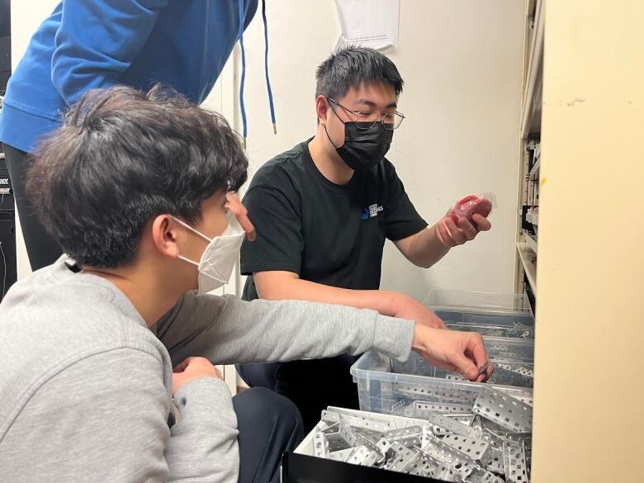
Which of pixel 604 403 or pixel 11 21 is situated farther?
pixel 11 21

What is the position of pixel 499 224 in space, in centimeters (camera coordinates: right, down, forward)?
(63, -6, 176)

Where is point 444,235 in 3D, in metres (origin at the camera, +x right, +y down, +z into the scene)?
(0.32, -0.02, 1.30)

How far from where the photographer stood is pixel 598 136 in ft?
1.62

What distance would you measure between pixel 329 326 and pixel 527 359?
1.44 ft

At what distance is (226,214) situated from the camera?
718 millimetres

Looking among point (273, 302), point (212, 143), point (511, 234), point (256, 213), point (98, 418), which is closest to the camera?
point (98, 418)

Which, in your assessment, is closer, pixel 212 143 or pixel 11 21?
pixel 212 143

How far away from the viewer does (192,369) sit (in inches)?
28.1

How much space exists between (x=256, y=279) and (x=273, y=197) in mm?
203

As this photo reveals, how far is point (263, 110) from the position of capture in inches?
80.7

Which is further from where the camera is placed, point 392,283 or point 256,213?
point 392,283

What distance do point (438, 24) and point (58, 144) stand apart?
150cm

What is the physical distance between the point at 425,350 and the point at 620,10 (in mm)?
571

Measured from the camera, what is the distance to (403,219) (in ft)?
4.89

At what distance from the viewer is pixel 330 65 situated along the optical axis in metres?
1.30

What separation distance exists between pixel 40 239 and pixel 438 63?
140cm

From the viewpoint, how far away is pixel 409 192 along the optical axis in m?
1.87

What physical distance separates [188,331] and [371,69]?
764mm

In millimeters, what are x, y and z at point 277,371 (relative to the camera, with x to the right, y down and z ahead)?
(-109, 323, 1233)

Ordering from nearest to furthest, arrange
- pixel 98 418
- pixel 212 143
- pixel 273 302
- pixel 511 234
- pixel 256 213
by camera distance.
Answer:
1. pixel 98 418
2. pixel 212 143
3. pixel 273 302
4. pixel 256 213
5. pixel 511 234

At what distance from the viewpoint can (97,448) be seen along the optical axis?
0.48 metres

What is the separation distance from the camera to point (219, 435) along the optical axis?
616 mm
